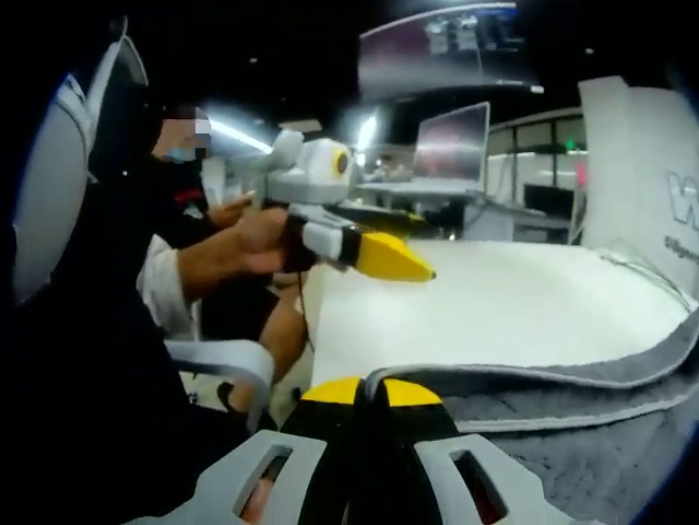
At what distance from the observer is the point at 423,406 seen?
0.258 ft

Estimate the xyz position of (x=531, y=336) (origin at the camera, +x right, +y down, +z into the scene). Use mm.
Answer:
(166, 63, 177)

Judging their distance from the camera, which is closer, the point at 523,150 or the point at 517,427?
the point at 517,427

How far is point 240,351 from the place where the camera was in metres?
0.271

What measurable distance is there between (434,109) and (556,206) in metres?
2.962

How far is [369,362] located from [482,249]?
1.387 feet

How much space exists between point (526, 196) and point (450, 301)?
3.682 meters

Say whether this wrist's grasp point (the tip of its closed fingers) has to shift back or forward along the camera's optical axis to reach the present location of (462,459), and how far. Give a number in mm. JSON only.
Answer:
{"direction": "back", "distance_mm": 78}

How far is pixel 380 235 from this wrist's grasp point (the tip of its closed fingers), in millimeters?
84

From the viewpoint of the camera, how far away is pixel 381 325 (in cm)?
21.1

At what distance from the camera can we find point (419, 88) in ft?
1.712

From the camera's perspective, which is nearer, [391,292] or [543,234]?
[391,292]

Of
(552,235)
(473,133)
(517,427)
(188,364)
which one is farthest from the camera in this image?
(552,235)

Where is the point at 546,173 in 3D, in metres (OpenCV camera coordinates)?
(2.951, -1.590, 2.587)

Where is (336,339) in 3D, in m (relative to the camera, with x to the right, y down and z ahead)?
(-0.022, 0.057, 0.189)

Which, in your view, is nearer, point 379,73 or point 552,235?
point 379,73

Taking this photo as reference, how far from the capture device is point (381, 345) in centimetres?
18.3

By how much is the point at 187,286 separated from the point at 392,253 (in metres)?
0.222

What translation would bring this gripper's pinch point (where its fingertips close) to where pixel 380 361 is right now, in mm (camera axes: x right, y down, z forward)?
(2, 11, 36)

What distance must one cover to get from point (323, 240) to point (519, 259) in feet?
1.427

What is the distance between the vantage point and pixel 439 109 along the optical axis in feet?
1.927

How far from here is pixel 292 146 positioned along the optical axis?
19.5cm

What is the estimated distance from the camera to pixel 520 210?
1774 millimetres

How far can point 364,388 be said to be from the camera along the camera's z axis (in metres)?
0.104

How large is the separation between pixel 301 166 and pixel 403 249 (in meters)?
0.134

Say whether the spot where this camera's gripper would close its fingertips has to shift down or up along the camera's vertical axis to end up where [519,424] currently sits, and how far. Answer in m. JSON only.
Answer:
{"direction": "down", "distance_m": 0.034}

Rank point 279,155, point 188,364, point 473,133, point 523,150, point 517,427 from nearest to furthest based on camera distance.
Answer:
point 517,427
point 279,155
point 188,364
point 473,133
point 523,150
